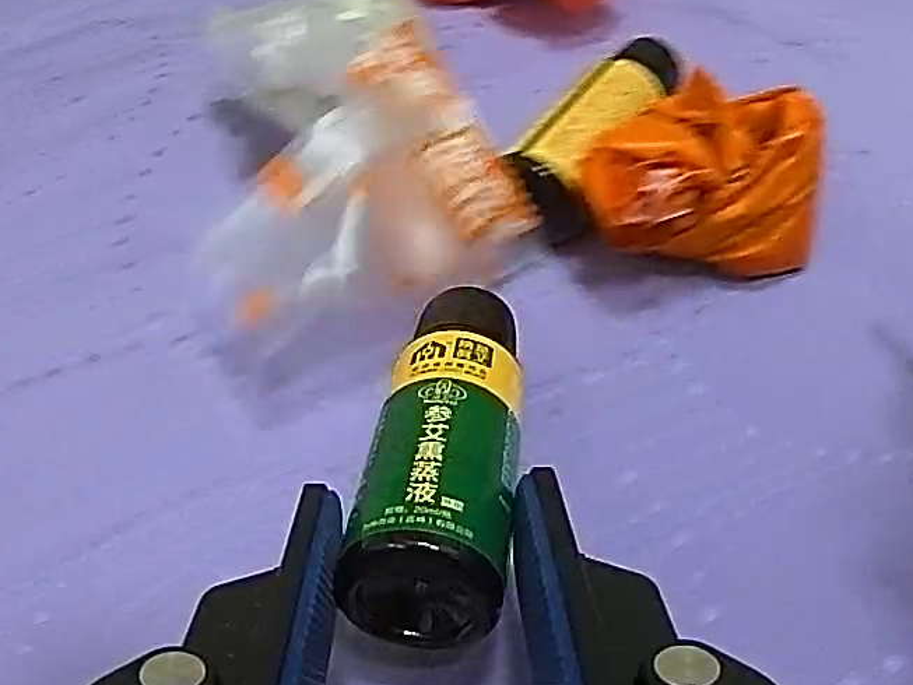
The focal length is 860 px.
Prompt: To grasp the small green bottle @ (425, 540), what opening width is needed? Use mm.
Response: 22 millimeters

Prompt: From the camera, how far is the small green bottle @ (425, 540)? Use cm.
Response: 10.8 centimeters

